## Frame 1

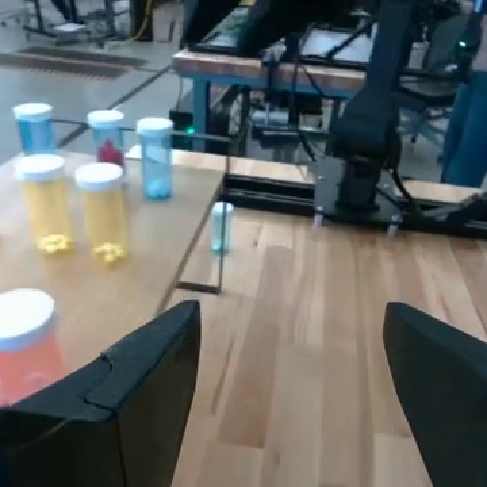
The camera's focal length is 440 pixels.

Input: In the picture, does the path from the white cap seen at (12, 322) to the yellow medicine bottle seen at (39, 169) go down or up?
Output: up
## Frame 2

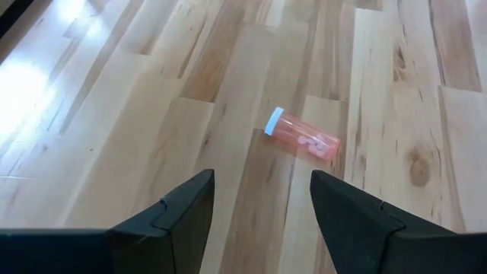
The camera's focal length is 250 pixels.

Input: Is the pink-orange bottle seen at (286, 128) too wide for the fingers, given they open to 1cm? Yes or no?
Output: yes
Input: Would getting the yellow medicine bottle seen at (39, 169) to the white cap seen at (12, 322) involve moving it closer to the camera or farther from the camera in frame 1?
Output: closer
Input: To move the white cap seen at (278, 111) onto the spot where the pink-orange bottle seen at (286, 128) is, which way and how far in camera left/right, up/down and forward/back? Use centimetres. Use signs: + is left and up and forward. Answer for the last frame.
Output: (-0.8, -1.4, 0.7)
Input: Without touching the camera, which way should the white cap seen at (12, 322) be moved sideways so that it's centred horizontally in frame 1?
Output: right
